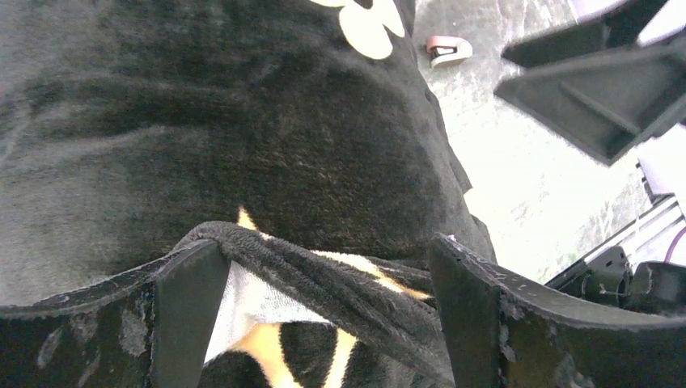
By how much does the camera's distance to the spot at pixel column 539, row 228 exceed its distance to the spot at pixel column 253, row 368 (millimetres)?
~374 millimeters
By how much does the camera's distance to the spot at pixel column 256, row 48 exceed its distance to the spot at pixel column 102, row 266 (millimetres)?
~35 millimeters
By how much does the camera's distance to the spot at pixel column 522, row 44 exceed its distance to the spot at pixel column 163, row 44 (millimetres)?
~93 millimeters
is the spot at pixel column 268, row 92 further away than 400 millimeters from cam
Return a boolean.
false
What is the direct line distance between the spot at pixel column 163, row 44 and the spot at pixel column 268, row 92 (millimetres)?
~62 millimeters
